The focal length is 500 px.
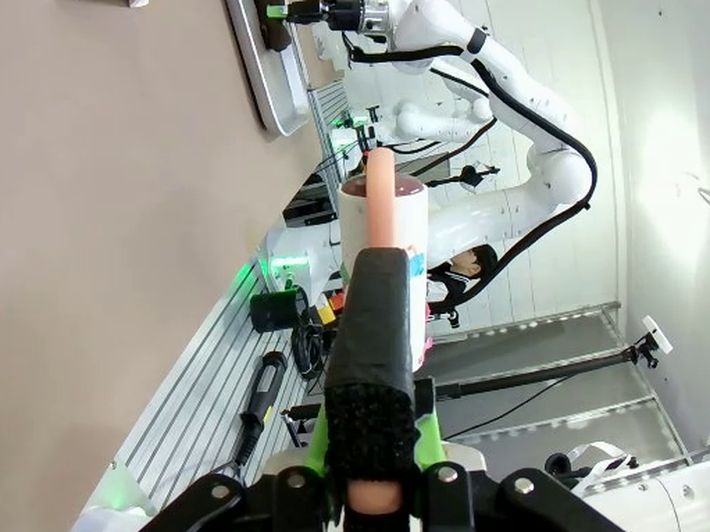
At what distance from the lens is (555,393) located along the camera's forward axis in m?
3.666

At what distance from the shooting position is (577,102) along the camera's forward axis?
11.748ft

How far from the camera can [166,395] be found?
64.7 centimetres

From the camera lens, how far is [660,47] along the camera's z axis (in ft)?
8.170

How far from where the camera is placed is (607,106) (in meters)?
3.534

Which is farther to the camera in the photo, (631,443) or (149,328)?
(631,443)

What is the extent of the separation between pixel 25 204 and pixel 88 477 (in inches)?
7.46

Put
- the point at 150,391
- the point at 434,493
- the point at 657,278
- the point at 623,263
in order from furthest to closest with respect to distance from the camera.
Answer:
the point at 623,263 → the point at 657,278 → the point at 150,391 → the point at 434,493

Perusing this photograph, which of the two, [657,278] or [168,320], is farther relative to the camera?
[657,278]

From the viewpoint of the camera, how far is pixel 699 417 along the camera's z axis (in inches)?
107.40

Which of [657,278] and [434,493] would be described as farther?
[657,278]

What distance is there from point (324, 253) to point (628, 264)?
372.4cm

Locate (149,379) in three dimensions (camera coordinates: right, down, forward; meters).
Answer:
(-0.172, 0.097, 0.392)

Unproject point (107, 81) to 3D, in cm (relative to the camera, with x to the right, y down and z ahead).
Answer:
(-21.7, -16.3, 38.6)

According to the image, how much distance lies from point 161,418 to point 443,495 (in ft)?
2.041

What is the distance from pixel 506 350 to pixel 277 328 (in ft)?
12.260

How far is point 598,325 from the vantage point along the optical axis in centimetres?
425.6

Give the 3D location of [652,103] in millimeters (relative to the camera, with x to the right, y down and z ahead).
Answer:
(1990, -1065, 2827)

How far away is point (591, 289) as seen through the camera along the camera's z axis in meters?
4.258

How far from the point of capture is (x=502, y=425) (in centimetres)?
353.8

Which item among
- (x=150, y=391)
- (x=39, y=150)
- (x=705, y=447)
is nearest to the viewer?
(x=39, y=150)

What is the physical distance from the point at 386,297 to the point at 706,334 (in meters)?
3.348

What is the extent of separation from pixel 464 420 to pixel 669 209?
7.068 feet
